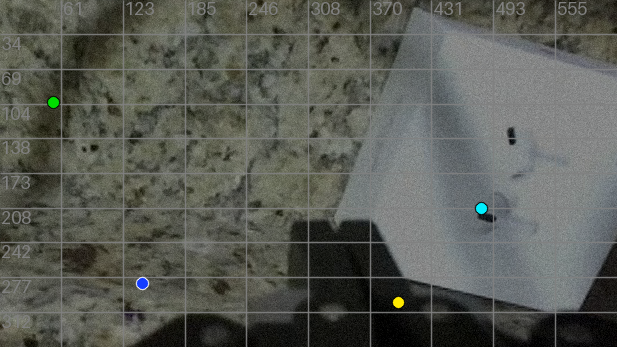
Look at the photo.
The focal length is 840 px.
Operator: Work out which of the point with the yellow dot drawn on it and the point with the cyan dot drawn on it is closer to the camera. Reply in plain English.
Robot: In the depth comparison of the point with the yellow dot drawn on it and the point with the cyan dot drawn on it, the closer one is the point with the yellow dot drawn on it.
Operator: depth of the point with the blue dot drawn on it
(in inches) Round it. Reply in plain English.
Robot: Along the camera's viewing axis, the point with the blue dot drawn on it is 11 inches out.
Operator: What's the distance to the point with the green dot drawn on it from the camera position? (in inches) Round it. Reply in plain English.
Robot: The distance between the lens and the point with the green dot drawn on it is 14 inches.
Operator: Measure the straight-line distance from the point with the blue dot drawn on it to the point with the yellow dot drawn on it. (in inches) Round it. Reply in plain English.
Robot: The vector from the point with the blue dot drawn on it to the point with the yellow dot drawn on it has a length of 7 inches.
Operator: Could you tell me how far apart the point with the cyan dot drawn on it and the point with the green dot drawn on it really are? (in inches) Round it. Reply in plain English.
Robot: The point with the green dot drawn on it lies at a distance from the point with the cyan dot drawn on it of about 7 inches.
